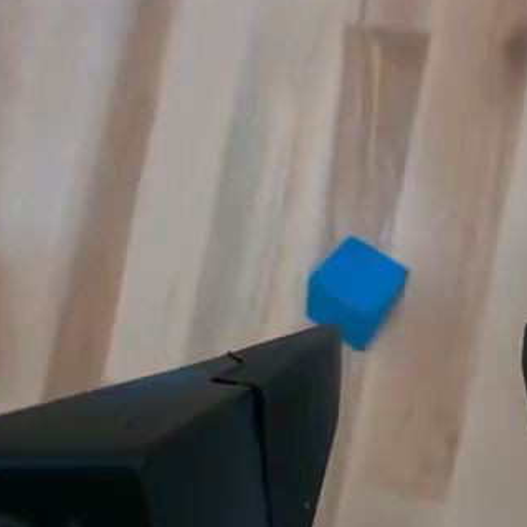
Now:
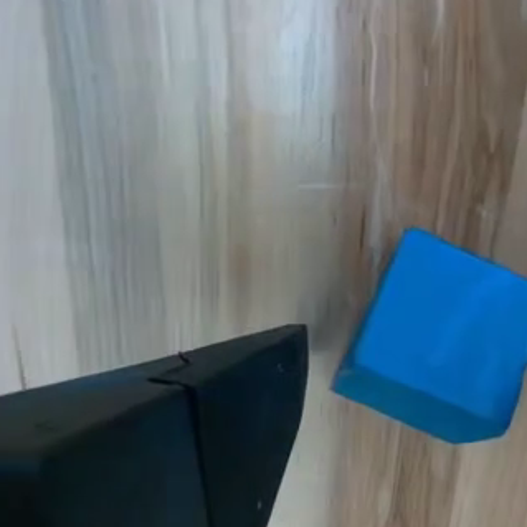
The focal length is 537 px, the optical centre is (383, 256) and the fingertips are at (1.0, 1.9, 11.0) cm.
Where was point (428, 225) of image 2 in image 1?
[359, 234]
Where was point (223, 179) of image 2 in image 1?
[279, 206]
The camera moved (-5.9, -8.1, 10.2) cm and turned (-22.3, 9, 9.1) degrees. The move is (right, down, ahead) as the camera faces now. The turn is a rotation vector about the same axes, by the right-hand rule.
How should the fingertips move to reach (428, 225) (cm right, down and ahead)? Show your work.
Same point in image 1: (359, 234)
Lens distortion: small
Corrected for the turn = (359, 234) rotated by (22.3, -9, -9.1) degrees = (244, 19)
Parallax in y = 19 - 225 = -206 px
Pixels from centre = 19 - 256 = -237 px
Depth = (focal length * move down - pixels from centre * move ahead) / parallax = (537 * (-8.1) - (-237) * 10.2) / (-206) = (-4349.7 - (-2417.4)) / (-206) = -1932.3 / (-206) = 9.4 cm
Right of the camera = (x - centre x) * depth / focal length = (428 - 383) * 9.4 / 537 = 0.8 cm
Down from the camera = (y - centre y) * depth / focal length = (225 - 256) * 9.4 / 537 = -0.5 cm
From the fingertips = (right, down, depth) - fingertips = (0.8, -0.5, 9.4) - (1.0, 1.9, 11.0) = (-0.2, -2.4, -1.6) cm
Between the fingers? no
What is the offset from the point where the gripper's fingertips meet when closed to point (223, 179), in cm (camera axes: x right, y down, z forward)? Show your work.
Same point in image 1: (279, 206)
Lens distortion: small
Corrected for the turn = (279, 206) rotated by (22.3, -9, -9.1) degrees = (142, -4)
Parallax in y = -4 - 179 = -183 px
Pixels from centre = -4 - 256 = -260 px
Depth = (focal length * move down - pixels from centre * move ahead) / parallax = (537 * (-8.1) - (-260) * 10.2) / (-183) = (-4349.7 - (-2652)) / (-183) = -1697.7 / (-183) = 9.3 cm
Right of the camera = (x - centre x) * depth / focal length = (223 - 383) * 9.3 / 537 = -2.8 cm
Down from the camera = (y - centre y) * depth / focal length = (179 - 256) * 9.3 / 537 = -1.3 cm
From the fingertips = (right, down, depth) - fingertips = (-2.8, -1.3, 9.3) - (1.0, 1.9, 11.0) = (-3.8, -3.2, -1.7) cm
Between the fingers? no
